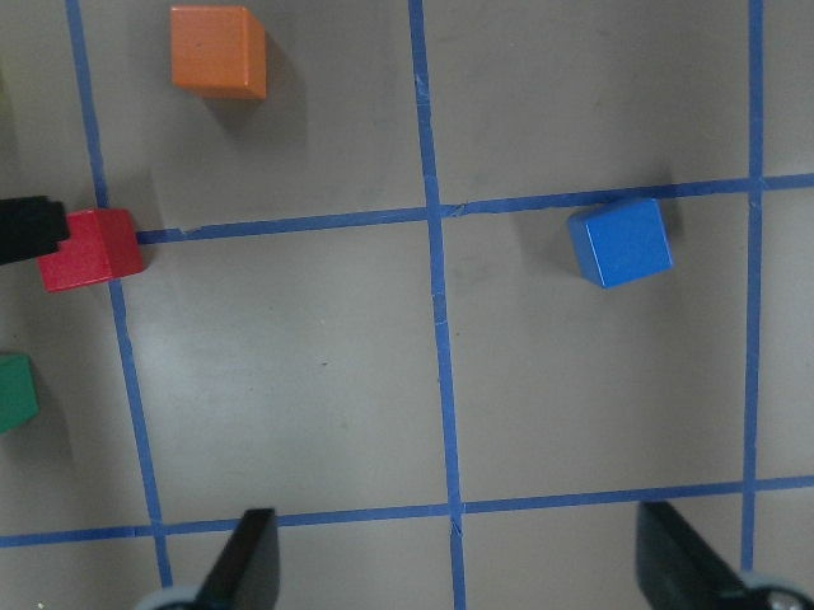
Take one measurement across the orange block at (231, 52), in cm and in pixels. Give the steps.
Physical span ~ 6.2 cm
Opposite edges: (172, 52), (266, 52)
Span in pixels = 266 - 172 = 94 px
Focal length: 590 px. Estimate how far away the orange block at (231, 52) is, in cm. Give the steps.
Distance = focal length * physical span / span in pixels = 590 * 6.2 / 94 = 38.9 cm
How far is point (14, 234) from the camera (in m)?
0.315
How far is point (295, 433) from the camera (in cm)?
46.8
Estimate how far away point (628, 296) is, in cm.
44.6
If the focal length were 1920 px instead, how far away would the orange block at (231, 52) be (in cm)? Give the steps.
Distance = focal length * physical span / span in pixels = 1920 * 6.2 / 94 = 126.6 cm
